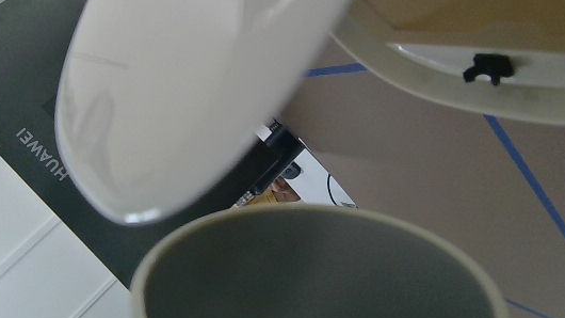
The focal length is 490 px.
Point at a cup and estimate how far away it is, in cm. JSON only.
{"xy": [260, 299], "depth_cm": 15.0}
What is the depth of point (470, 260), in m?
0.123
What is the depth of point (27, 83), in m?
0.806
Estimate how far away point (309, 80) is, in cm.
59.5
